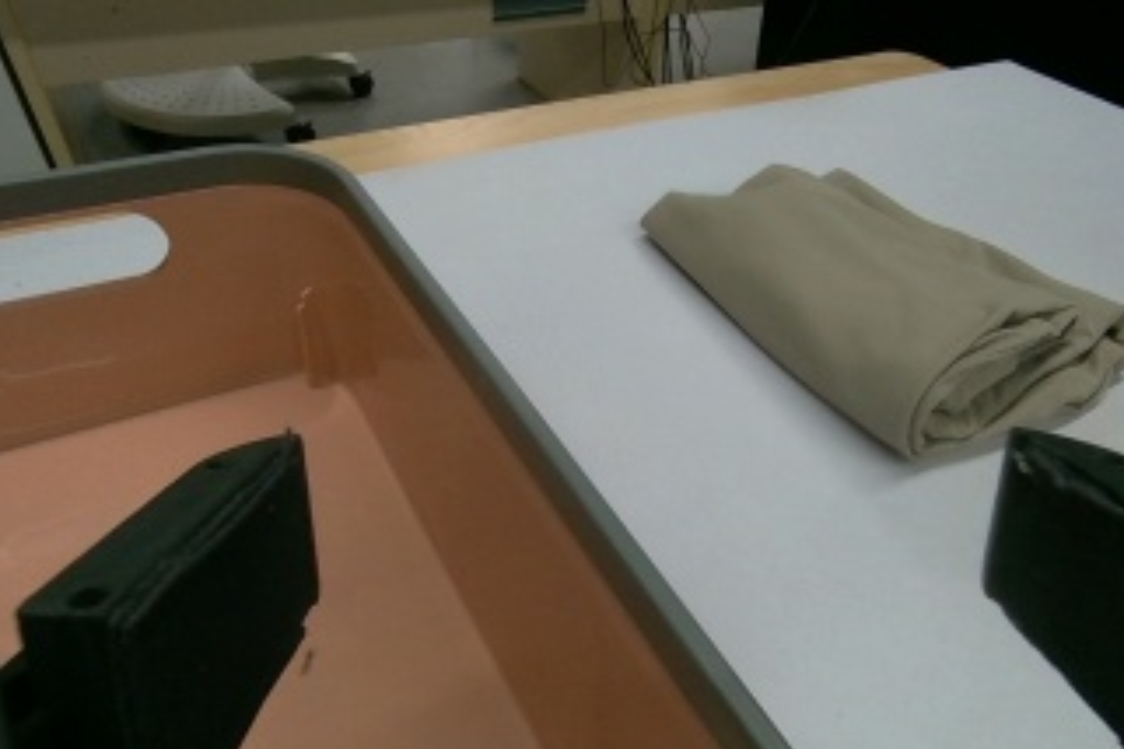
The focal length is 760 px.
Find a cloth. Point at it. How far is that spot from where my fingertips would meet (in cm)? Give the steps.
Where the fingertips would meet: at (632, 470), depth ≈ 11.4 cm
Cloth: at (894, 306), depth ≈ 29.0 cm
Ahead = object depth - fingertip depth = 29.0 - 11.4 = 17.6 cm
Right of the fingertips ≈ 11.5 cm
Down from the fingertips ≈ -5.1 cm
Straight-line distance = sqrt(ahead^2 + right^2 + down^2) = sqrt(17.6^2 + 11.5^2 + (-5.1)^2) = 21.6 cm
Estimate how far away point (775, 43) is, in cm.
147.2
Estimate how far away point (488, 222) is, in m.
0.389
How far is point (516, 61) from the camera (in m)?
2.235
